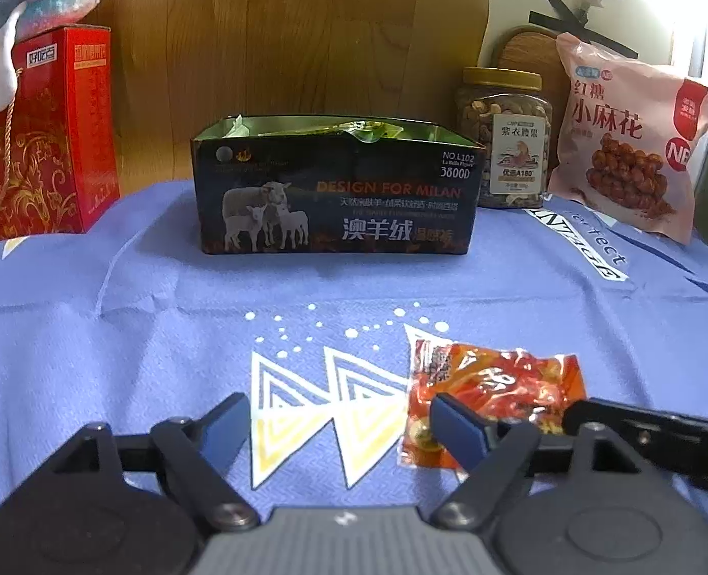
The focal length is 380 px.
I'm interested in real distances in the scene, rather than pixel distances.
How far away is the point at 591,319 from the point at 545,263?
0.235 feet

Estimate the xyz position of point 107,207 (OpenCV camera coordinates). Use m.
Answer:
(-0.254, -0.087, 0.327)

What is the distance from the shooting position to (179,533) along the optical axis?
0.05 m

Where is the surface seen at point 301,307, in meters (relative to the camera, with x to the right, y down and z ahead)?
(-0.029, 0.011, 0.208)

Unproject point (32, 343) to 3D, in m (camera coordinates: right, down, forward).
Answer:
(-0.181, 0.028, 0.155)

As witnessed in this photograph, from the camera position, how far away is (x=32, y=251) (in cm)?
23.0

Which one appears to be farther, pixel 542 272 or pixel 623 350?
pixel 542 272

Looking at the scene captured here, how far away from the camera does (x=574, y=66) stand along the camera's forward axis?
1.174 ft

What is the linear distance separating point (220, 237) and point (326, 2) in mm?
278

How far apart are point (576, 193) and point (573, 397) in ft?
1.23

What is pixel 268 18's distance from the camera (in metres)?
0.31

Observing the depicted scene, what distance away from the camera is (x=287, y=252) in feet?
0.86

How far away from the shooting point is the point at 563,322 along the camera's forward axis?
213 millimetres

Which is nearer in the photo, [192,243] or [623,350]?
[623,350]

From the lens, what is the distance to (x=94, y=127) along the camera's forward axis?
10.77 inches

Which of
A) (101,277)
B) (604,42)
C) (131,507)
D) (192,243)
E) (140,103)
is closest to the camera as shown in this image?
(131,507)

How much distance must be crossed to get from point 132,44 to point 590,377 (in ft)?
1.63

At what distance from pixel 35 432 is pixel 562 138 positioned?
0.57 metres

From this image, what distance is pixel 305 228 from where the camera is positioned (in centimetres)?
25.4

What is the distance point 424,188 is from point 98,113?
1.023ft

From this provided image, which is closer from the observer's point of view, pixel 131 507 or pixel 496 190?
pixel 131 507

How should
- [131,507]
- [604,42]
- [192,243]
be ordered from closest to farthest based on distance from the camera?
1. [131,507]
2. [192,243]
3. [604,42]

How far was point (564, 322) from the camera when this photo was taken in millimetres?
213
